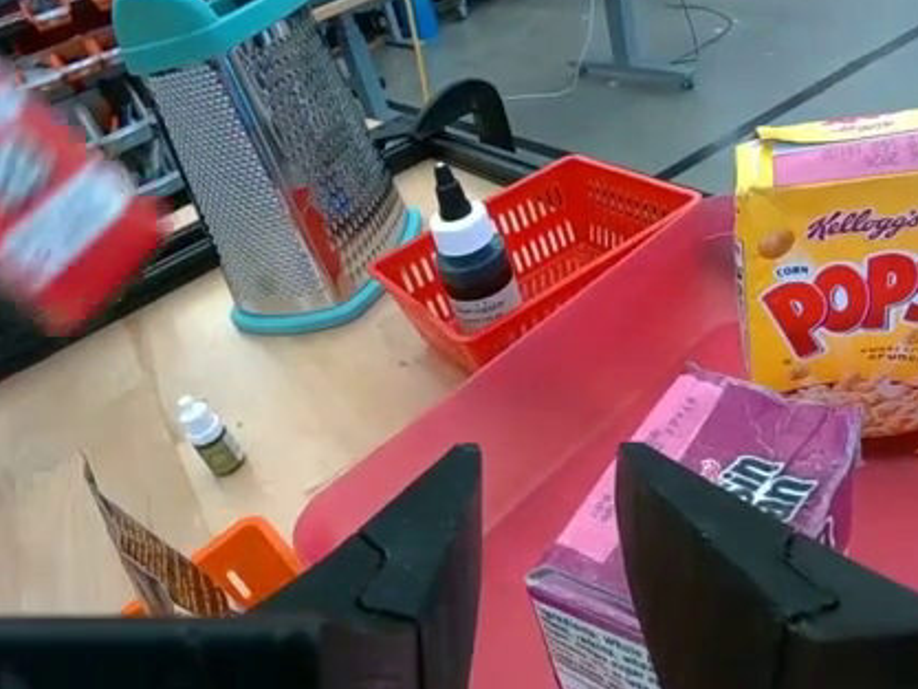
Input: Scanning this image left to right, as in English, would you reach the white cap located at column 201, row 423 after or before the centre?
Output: Before.
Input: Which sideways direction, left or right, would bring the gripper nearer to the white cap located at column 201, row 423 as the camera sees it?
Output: Left.
